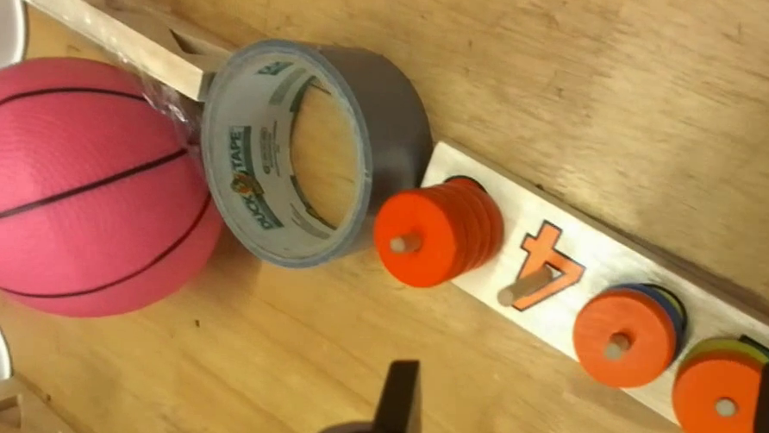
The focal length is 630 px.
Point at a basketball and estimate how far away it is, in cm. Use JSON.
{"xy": [67, 191], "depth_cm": 25.2}
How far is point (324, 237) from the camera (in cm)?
30.2
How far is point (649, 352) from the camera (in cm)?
22.6
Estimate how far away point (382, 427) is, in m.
0.125
